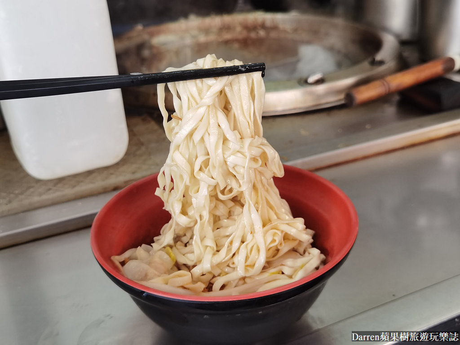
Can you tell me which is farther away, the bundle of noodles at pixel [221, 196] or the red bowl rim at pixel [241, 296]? the bundle of noodles
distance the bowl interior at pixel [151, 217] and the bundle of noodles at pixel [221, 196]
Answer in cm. 6.6 centimeters
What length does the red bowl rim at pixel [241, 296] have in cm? 15.0 centimeters
